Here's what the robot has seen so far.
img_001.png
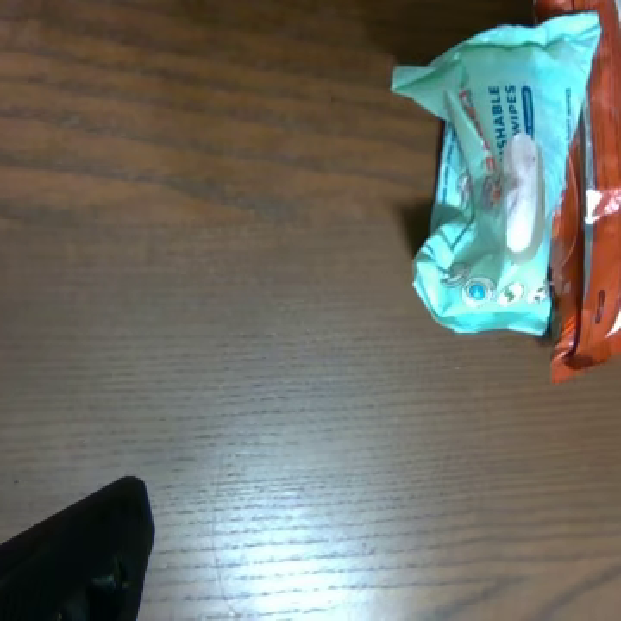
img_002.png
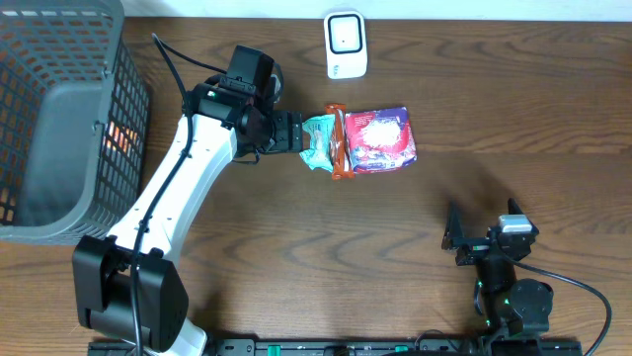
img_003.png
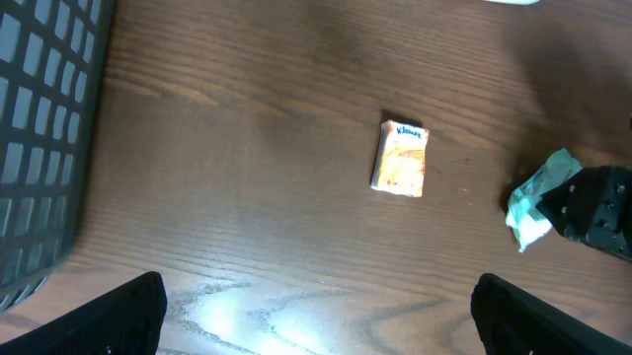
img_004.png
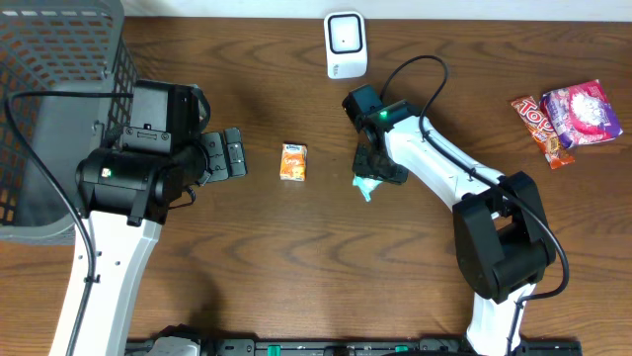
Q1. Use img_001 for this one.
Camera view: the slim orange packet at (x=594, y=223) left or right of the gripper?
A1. right

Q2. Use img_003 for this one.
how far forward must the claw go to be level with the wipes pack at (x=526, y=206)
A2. 0.236 meters

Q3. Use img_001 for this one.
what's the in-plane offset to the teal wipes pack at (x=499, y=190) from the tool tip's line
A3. right: 0.039 meters; up: 0.023 meters

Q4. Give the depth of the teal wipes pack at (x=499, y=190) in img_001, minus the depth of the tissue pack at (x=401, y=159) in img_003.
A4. -0.134 meters

